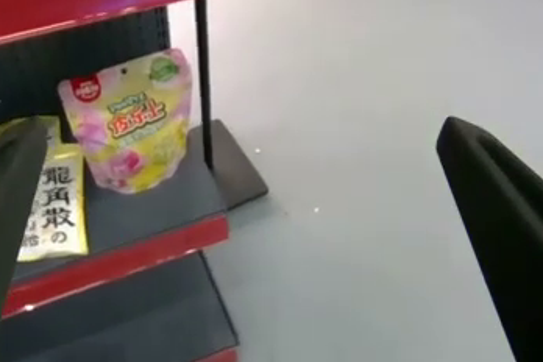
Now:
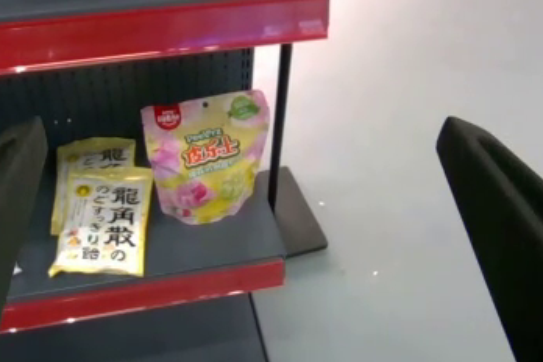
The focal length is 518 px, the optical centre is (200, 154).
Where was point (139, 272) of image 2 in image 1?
[83, 250]
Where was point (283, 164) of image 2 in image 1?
[214, 118]
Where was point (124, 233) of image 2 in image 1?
[61, 213]
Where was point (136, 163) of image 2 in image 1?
[63, 139]
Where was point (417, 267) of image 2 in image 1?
[353, 197]
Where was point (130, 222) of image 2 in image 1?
[66, 201]
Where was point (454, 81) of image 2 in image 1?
[367, 13]
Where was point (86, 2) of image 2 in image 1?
out of view
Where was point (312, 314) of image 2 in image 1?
[262, 258]
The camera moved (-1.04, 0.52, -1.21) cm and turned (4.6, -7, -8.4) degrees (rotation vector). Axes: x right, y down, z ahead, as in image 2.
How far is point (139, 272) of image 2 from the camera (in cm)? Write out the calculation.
Same point in image 1: (83, 250)
Lens distortion: small
With the camera's turn undone = (83, 250) rotated by (-4.6, 7, 8.4) degrees = (131, 278)
Shift in x = 131 − 139 = -8 px, too small to triangulate
Estimated depth ≈ 73.3 cm
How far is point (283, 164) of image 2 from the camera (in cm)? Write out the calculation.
Same point in image 1: (214, 118)
Lens distortion: small
With the camera's turn undone = (214, 118) rotated by (-4.6, 7, 8.4) degrees = (280, 166)
Shift in x = 280 − 283 = -3 px, too small to triangulate
Estimated depth ≈ 168.3 cm
